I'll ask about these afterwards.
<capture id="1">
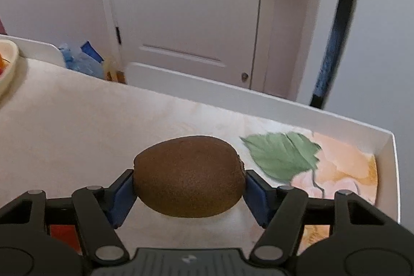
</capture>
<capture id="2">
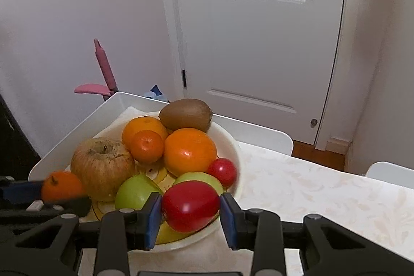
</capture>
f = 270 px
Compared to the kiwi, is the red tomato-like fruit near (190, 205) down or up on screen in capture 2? Down.
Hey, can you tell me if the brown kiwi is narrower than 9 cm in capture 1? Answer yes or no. Yes.
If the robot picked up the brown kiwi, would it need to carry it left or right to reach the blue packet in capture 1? Left.
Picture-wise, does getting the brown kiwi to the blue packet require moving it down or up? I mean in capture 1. Up.
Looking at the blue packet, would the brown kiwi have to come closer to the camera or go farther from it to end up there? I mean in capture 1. Farther.
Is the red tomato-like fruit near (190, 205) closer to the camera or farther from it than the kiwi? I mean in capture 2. Closer.
